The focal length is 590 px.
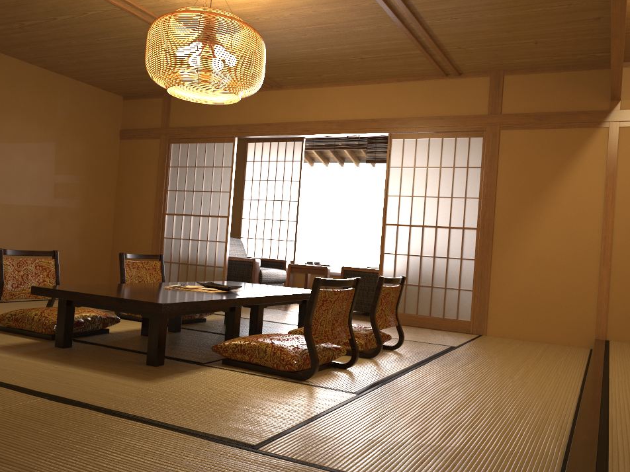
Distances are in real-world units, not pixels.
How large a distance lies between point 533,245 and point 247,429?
12.8 ft

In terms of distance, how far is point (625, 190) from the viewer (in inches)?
197

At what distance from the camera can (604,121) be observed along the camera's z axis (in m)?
5.09

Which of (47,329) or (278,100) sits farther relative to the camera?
(278,100)

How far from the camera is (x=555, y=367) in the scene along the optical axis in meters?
3.99

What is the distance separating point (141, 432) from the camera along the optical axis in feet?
6.79

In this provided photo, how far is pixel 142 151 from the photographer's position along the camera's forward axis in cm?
751

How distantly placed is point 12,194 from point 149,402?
4826 mm

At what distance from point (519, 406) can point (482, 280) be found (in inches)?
109

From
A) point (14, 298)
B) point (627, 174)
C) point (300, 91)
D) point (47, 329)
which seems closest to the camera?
point (47, 329)

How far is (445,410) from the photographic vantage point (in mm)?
2661

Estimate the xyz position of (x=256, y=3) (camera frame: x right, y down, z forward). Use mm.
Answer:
(-439, -1744, 4421)

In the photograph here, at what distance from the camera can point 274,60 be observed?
18.8 feet

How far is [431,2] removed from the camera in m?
4.16

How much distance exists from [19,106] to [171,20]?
3.58 metres

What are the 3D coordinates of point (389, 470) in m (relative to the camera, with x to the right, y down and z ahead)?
(0.24, 0.75, 1.87)

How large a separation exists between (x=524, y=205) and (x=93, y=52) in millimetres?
4457

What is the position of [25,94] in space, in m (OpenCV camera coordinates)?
(-3.16, -1.55, 6.45)

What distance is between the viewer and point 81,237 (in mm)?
7216

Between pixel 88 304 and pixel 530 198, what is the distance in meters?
3.88

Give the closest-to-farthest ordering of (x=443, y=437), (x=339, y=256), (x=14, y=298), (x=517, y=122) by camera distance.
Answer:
(x=443, y=437), (x=14, y=298), (x=517, y=122), (x=339, y=256)

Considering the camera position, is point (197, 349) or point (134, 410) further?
point (197, 349)
